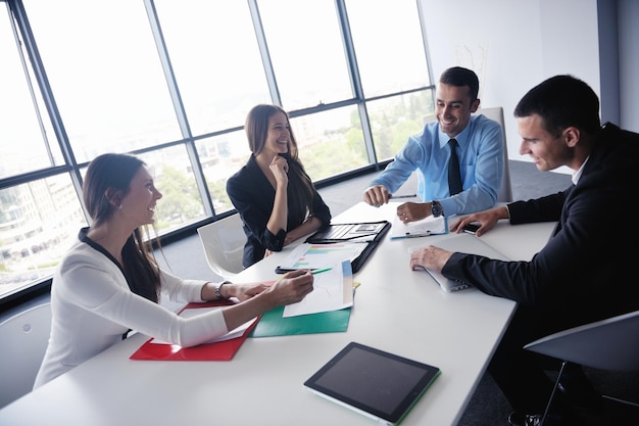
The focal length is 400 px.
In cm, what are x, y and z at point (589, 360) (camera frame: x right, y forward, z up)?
(79, 115, -43)

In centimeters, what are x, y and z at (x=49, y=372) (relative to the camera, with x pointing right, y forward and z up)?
(-88, 129, -52)

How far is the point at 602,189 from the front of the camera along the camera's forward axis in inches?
41.2

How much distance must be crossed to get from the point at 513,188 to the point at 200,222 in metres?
3.83

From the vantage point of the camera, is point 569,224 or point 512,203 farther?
point 512,203

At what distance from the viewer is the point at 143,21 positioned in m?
4.50

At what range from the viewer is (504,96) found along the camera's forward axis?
5492 millimetres

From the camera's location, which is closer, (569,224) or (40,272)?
(569,224)

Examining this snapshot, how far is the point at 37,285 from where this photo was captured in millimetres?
3965

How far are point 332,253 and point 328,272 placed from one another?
19cm

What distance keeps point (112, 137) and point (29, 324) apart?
11.4ft

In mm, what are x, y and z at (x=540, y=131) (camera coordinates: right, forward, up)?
(692, 1237, 256)

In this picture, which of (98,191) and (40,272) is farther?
(40,272)

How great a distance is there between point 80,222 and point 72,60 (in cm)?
172

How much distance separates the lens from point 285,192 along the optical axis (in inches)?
80.7

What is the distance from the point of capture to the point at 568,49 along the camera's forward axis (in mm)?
4316

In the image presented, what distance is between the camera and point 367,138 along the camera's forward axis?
20.8ft

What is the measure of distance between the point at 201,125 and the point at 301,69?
1718 millimetres

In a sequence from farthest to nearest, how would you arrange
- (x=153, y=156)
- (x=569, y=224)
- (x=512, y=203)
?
(x=153, y=156)
(x=512, y=203)
(x=569, y=224)

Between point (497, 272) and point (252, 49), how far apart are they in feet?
16.4

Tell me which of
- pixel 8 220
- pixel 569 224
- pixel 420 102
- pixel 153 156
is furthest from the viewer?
pixel 420 102

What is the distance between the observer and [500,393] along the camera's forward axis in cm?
174

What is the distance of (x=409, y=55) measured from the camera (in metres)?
6.58
